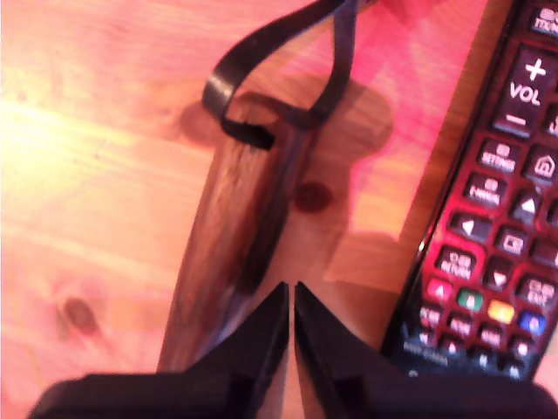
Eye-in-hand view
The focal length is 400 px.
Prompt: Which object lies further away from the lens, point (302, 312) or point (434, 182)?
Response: Point (434, 182)

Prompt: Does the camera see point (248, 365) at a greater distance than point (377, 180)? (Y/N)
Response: N

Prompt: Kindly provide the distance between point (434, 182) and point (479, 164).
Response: 25 millimeters

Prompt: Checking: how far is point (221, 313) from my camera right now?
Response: 129 millimeters

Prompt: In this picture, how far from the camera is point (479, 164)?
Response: 116 millimeters

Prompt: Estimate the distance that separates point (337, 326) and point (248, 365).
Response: 27 millimeters

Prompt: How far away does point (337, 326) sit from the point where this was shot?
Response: 98 millimeters

